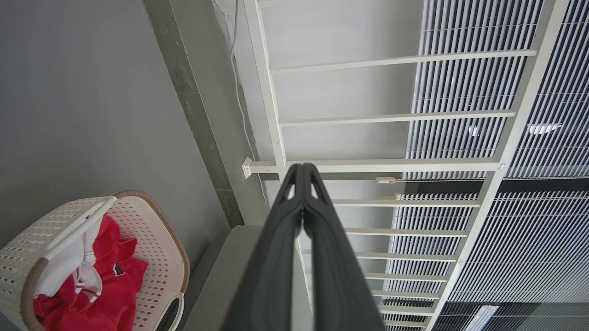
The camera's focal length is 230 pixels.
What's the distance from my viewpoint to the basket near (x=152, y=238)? Judging by eye, the basket near (x=152, y=238) is 0.464 m from the camera.
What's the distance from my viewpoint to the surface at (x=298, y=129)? Judging by eye, the surface at (x=298, y=129) is 1.093 m from the camera.
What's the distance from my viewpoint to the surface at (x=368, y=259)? Judging by eye, the surface at (x=368, y=259) is 1.234 m from the camera.
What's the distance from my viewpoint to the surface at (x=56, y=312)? Judging by eye, the surface at (x=56, y=312) is 0.307 m from the camera.
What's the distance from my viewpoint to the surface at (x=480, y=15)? Judging by eye, the surface at (x=480, y=15) is 0.629 m from the camera.
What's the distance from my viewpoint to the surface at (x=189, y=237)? Judging by eye, the surface at (x=189, y=237) is 0.709 m from the camera.
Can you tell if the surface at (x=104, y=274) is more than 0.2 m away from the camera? Yes.
